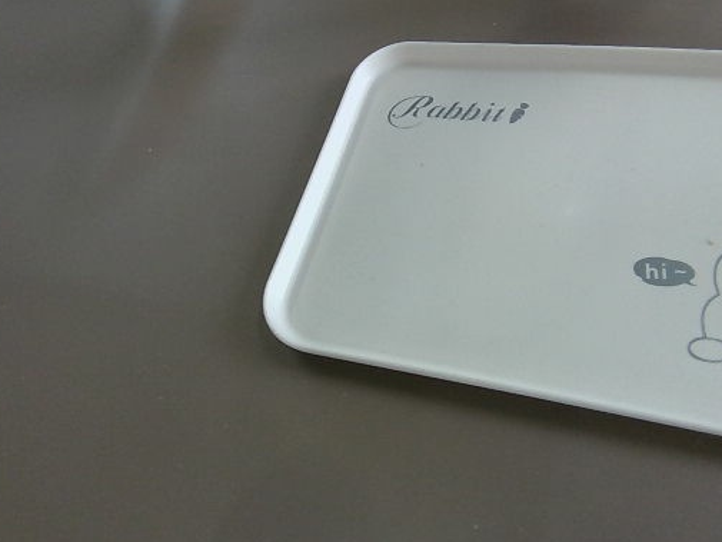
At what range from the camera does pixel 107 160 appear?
1.553ft

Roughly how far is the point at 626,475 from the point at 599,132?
0.630 feet

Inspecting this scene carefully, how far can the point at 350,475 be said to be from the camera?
0.321 meters

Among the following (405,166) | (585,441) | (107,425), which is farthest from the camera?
(405,166)

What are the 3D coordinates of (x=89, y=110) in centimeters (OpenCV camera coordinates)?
(-20.5, -12.1, 50.5)

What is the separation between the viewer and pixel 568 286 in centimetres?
33.6

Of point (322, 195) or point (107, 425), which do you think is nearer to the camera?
point (107, 425)

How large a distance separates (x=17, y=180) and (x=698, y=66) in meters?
0.462

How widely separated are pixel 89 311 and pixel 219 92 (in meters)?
0.178

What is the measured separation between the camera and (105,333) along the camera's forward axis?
1.314 feet

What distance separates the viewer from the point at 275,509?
1.062 ft

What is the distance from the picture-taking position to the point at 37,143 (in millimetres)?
502

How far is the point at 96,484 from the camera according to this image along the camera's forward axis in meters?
0.355

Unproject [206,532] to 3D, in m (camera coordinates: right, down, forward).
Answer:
(-0.074, 0.126, 0.327)

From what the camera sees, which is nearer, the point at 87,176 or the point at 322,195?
the point at 322,195

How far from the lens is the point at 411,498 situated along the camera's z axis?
0.309 metres

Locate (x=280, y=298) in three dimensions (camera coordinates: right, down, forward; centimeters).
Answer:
(-4.5, 1.5, 37.4)

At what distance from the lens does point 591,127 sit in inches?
14.88

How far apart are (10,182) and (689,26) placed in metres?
0.475

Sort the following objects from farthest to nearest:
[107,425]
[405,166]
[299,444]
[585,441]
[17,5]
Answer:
1. [17,5]
2. [405,166]
3. [107,425]
4. [299,444]
5. [585,441]

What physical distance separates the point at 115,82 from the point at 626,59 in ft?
1.220

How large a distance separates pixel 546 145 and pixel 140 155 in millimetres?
276
